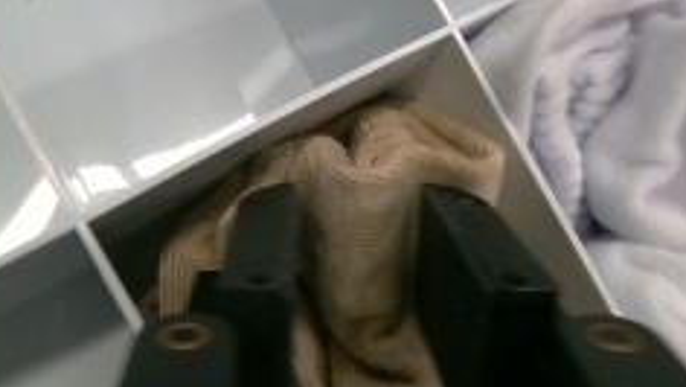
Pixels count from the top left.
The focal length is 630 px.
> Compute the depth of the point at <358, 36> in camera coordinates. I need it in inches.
Somewhere near 4.8 inches.
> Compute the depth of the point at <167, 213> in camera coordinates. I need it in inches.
Somewhere near 4.1 inches.
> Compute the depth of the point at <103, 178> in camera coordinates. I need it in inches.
Somewhere near 5.1 inches.
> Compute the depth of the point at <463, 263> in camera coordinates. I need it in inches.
Somewhere near 2.7 inches.
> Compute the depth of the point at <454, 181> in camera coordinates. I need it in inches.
Somewhere near 3.2 inches.
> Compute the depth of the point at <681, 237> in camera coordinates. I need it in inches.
Somewhere near 4.2 inches.
